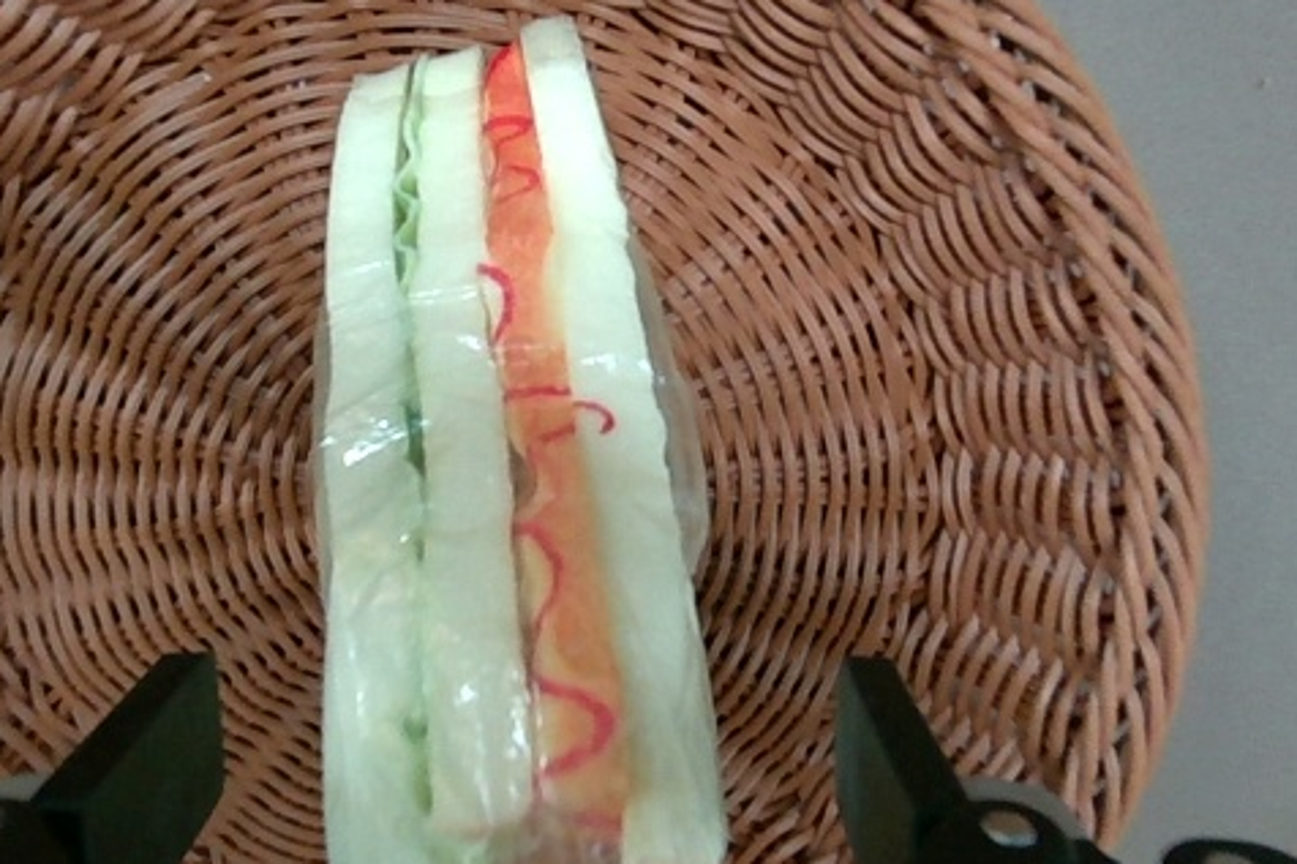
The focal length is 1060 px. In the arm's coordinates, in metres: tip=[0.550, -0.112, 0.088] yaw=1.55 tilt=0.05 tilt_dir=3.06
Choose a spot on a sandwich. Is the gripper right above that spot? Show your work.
Sandwich: pixel (510, 538)
Spot straight below the gripper: (536, 674)
Error right in the image ≈ -0.002 m
Error up in the image ≈ 0.029 m
Image right, in the arm's axes = (cos(yaw), sin(yaw)) = (cos(1.55), sin(1.55)) = (0.021, 1.000)
Image up, in the arm's axes = (-sin(yaw), cos(yaw)) = (-1.000, 0.021)
Move = error right · image right + error up · image up = -0.002 · (0.021, 1.000) + 0.029 · (-1.000, 0.021) = (-0.029, -0.001) m
Goal = tip + move = (0.550, -0.112) + (-0.029, -0.001) = (0.521, -0.113) m
Distance to move = √((-0.029)² + (-0.001)²) = 0.029 m
Lined up (within 0.02 m)? 0.029 ≥ 0.02, so no
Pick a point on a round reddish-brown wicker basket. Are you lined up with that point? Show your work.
Round reddish-brown wicker basket: pixel (963, 322)
Spot straight below the gripper: (536, 674)
Error right in the image ≈ 0.085 m
Error up in the image ≈ 0.048 m
Image right, in the arm's axes = (cos(yaw), sin(yaw)) = (cos(1.55), sin(1.55)) = (0.021, 1.000)
Image up, in the arm's axes = (-sin(yaw), cos(yaw)) = (-1.000, 0.021)
Move = error right · image right + error up · image up = 0.085 · (0.021, 1.000) + 0.048 · (-1.000, 0.021) = (-0.046, 0.086) m
Goal = tip + move = (0.550, -0.112) + (-0.046, 0.086) = (0.504, -0.026) m
Distance to move = √((-0.046)² + 0.086²) = 0.098 m
Lined up (within 0.02 m)? 0.098 ≥ 0.02, so no
